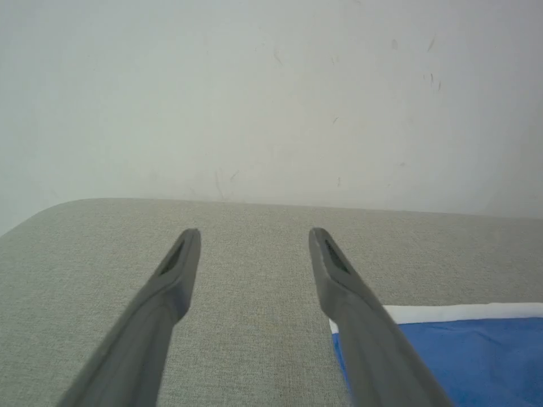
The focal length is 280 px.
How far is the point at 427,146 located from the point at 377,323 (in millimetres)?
597

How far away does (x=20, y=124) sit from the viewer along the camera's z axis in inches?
21.62

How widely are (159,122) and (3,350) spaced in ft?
1.42

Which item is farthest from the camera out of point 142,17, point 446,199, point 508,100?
point 446,199

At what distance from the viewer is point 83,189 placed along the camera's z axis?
0.63 meters

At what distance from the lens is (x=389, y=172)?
0.59 metres

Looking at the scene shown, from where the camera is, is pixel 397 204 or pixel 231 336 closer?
pixel 231 336

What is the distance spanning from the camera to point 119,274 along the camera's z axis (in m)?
0.30

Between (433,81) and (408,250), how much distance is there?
1.150 ft

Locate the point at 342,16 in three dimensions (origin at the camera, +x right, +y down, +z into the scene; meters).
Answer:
(0.118, -0.311, 0.451)

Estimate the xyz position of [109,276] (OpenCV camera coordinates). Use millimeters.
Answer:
(-176, 80, 298)

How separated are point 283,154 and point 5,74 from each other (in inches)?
22.24

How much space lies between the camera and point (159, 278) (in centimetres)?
7.8

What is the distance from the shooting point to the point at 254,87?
511 millimetres

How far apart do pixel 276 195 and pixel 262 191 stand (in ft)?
0.11

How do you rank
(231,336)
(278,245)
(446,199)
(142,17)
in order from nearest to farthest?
1. (231,336)
2. (278,245)
3. (142,17)
4. (446,199)

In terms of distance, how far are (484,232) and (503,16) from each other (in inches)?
14.69

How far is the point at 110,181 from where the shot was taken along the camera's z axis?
0.61 meters

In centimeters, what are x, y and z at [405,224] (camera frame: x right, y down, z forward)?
(18.6, 3.0, 39.1)

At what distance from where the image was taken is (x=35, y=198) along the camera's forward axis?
64.0cm

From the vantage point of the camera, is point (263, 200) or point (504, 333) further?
point (263, 200)

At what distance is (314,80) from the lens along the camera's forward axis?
0.50m

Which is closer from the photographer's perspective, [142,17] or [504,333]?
[504,333]
